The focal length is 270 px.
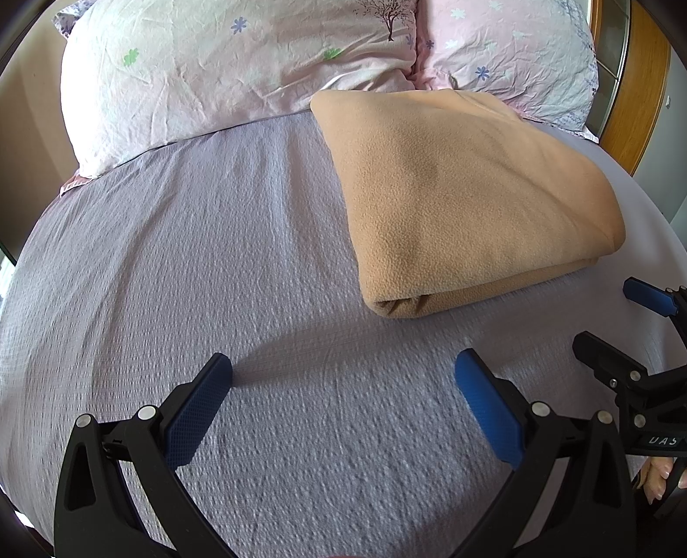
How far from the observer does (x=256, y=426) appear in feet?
0.318

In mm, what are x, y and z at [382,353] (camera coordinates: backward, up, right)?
(-117, -33, 17)

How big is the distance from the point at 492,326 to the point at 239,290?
13.4 centimetres

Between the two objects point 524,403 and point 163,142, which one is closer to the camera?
point 524,403

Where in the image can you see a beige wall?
(23, 139)

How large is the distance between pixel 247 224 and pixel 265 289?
0.180ft

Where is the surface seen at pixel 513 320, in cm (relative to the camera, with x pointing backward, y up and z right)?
(-12.4, -2.2, 9.3)

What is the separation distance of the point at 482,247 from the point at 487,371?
0.176 ft

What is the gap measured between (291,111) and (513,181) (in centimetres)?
26.8

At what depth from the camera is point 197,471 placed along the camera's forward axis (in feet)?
0.267

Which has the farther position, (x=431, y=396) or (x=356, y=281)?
(x=356, y=281)

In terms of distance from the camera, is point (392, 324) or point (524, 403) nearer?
point (524, 403)

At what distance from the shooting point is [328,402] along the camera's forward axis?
4.10 inches

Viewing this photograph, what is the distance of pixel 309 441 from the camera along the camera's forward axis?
94mm

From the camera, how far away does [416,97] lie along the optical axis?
238mm

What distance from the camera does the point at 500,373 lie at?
0.352 ft

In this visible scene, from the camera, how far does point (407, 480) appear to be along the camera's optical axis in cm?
8.3

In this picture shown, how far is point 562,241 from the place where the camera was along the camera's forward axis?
0.363ft
